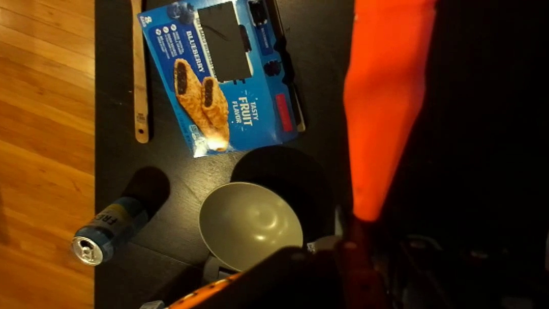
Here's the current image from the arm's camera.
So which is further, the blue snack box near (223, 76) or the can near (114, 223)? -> The can
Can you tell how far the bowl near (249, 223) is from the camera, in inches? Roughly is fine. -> Around 24 inches
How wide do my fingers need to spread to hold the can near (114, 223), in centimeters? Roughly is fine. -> Around 6 centimeters
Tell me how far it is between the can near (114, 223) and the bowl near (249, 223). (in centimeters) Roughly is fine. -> Around 21 centimeters
